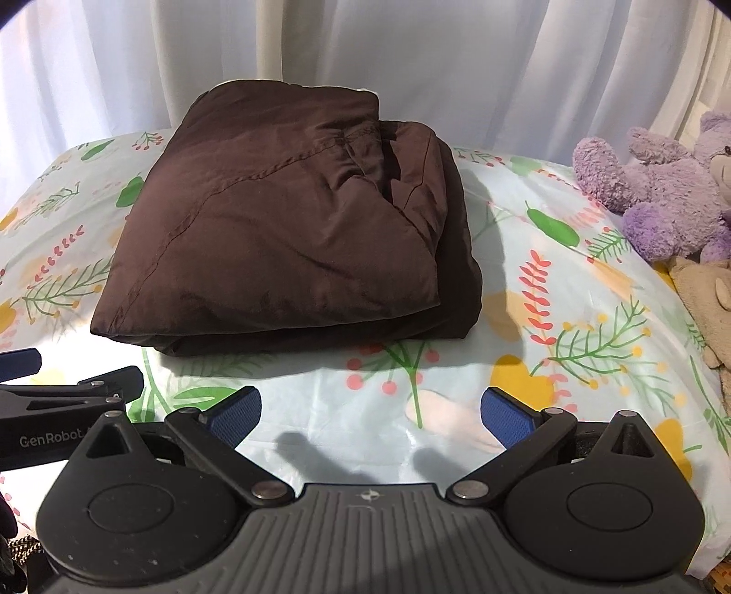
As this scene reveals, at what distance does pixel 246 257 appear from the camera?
166mm

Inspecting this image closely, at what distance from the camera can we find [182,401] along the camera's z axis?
191 mm

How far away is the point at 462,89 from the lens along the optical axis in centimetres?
51.7

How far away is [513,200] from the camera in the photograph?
393 mm

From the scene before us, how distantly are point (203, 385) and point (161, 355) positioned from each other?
1.75 inches

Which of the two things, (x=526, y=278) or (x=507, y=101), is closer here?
(x=526, y=278)

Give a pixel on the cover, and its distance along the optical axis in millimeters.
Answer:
[571, 320], 271 millimeters

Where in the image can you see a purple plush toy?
(663, 183)

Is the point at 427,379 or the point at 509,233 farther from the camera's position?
the point at 509,233

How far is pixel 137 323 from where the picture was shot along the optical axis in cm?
15.4

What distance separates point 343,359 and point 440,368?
0.217ft

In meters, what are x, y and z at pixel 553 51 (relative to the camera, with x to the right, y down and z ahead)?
(0.337, -0.479, 0.422)

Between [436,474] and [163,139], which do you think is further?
[163,139]

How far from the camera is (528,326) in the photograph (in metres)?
0.262

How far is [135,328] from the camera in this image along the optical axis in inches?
6.09

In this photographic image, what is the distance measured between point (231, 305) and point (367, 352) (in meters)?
0.098

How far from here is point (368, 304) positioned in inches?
7.11

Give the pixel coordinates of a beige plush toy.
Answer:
(708, 293)

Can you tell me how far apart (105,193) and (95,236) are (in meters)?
0.114

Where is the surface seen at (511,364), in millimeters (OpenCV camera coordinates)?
(104, 41, 236)
